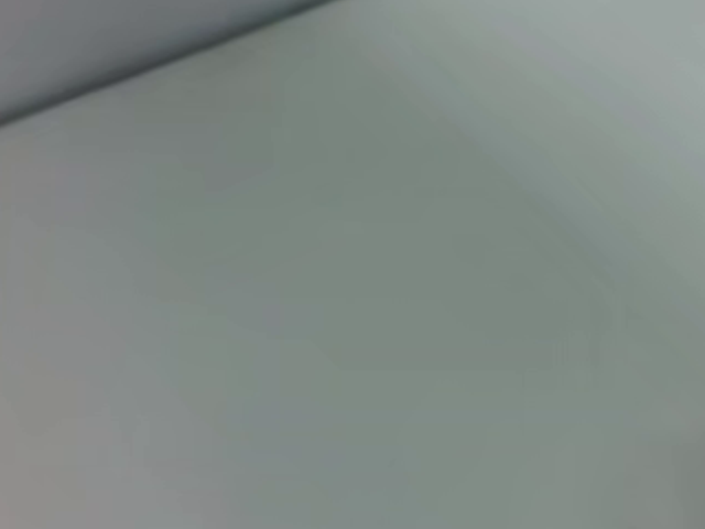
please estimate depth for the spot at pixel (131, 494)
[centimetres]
About 37.5 centimetres from the camera.

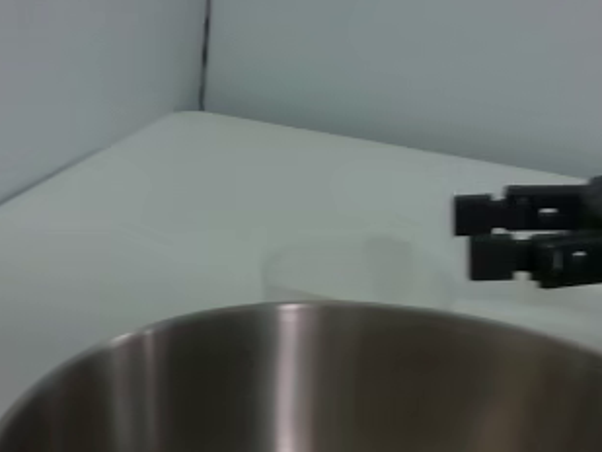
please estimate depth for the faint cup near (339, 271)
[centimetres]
About 63.5 centimetres from the camera.

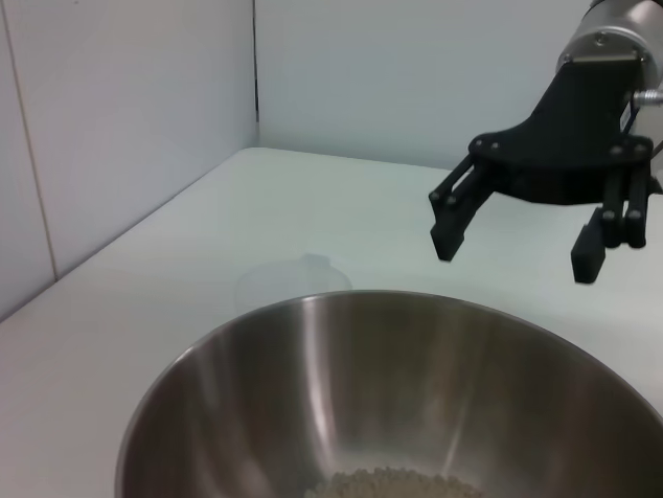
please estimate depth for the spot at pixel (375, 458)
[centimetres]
About 35.2 centimetres from the camera.

